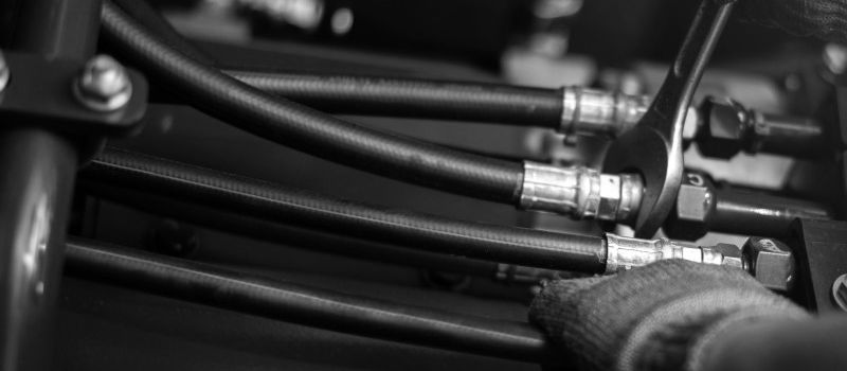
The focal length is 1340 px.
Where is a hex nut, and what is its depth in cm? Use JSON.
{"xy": [691, 208], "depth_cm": 77.5}
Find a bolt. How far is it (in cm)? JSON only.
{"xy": [103, 85], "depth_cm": 60.6}
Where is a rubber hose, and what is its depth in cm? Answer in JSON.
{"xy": [347, 216], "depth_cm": 72.9}
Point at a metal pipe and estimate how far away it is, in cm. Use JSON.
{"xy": [761, 213], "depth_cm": 78.6}
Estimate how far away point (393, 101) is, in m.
0.794
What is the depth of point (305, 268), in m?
0.809
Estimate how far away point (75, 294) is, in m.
0.749
